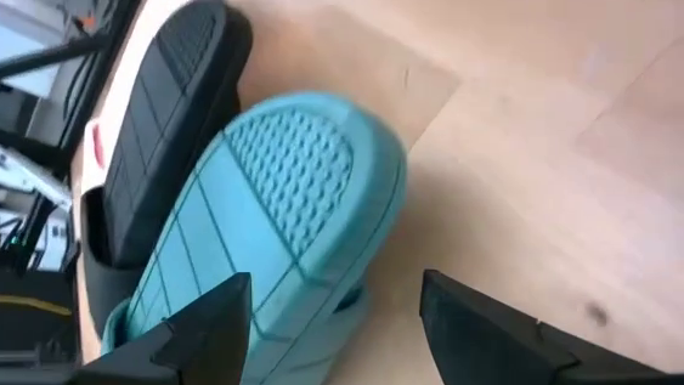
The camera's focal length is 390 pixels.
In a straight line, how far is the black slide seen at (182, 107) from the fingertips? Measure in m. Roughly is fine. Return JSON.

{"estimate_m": 0.13}

